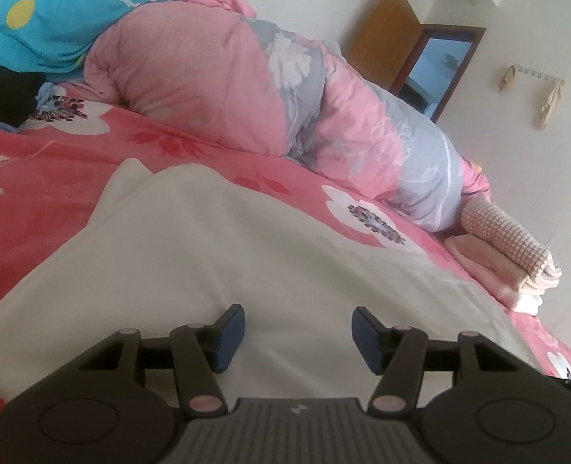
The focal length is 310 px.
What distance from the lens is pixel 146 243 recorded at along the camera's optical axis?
165 millimetres

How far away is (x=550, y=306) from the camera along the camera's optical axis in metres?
1.108

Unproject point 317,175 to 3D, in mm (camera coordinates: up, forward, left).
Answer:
(121, 663, -67)

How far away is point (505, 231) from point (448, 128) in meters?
1.632

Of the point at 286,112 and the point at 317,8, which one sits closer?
the point at 286,112

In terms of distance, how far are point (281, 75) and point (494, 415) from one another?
569 mm

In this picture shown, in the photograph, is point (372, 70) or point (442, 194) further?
point (372, 70)

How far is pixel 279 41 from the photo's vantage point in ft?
1.695

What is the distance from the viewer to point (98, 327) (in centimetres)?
10.6

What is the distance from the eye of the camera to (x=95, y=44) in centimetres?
35.2

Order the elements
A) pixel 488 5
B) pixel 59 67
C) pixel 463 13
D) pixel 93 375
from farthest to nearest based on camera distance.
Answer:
pixel 463 13
pixel 488 5
pixel 59 67
pixel 93 375

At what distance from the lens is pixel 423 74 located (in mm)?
2440

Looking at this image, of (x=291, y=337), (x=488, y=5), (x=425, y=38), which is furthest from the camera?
(x=425, y=38)

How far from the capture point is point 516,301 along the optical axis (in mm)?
557

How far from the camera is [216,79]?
1.455 ft

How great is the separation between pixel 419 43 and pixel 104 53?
9.706ft

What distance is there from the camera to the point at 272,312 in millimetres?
168

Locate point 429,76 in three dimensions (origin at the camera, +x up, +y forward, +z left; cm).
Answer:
(144.8, 238.4, -130.9)

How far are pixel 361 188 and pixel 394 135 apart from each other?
144mm

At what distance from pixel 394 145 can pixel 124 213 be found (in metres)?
0.579

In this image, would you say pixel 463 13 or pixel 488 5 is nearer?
pixel 488 5

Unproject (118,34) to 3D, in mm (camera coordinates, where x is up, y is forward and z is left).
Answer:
(300, 352, 256)

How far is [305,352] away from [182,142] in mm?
395
